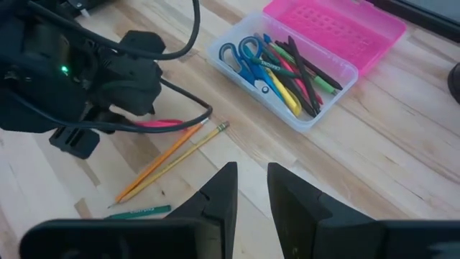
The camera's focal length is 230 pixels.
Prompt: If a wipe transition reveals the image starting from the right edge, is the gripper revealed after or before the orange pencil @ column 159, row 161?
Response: before

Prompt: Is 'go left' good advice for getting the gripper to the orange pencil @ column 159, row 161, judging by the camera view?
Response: yes

